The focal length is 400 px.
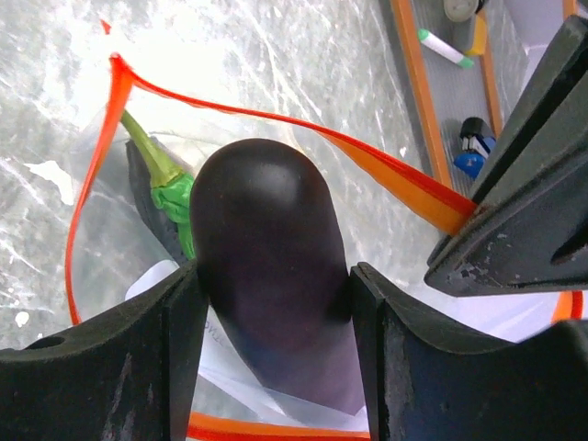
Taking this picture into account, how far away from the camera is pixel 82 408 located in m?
0.060

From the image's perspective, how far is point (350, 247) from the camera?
1.396 ft

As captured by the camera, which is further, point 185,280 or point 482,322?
point 482,322

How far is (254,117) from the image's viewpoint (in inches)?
12.69

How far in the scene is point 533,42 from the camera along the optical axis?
68.4 centimetres

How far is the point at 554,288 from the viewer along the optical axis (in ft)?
0.353

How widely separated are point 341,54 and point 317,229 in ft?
1.010

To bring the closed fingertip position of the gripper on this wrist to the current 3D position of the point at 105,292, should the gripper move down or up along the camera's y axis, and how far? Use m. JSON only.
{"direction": "down", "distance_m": 0.029}

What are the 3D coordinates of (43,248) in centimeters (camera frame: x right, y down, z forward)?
(-14.8, 1.6, 23.4)

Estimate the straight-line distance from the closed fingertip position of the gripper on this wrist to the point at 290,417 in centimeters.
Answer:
6.1

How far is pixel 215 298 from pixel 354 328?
0.053 m

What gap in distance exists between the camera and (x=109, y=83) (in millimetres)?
247

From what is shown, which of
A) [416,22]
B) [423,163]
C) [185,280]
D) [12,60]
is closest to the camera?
[185,280]

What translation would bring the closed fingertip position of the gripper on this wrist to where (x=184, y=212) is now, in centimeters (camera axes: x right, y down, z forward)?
(-6.7, -2.3, 11.4)

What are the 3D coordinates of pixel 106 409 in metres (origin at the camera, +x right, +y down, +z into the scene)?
(-0.032, 0.032, 0.067)

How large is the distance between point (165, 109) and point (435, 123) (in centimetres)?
31.8

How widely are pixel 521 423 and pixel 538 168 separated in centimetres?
5.8

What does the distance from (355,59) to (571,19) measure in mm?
319

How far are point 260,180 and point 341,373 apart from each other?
3.28 inches

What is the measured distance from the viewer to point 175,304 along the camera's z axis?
106mm

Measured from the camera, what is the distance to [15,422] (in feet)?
0.167

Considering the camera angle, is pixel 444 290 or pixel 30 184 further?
pixel 30 184

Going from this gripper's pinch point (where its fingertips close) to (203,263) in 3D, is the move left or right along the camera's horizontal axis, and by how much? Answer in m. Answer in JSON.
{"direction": "left", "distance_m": 0.024}

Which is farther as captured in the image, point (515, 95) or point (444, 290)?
point (515, 95)

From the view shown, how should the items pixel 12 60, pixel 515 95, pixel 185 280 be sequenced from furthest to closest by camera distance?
pixel 515 95
pixel 12 60
pixel 185 280

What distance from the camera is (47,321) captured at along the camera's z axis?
23.9cm

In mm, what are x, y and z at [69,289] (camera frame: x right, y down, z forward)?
(-139, 43, 245)
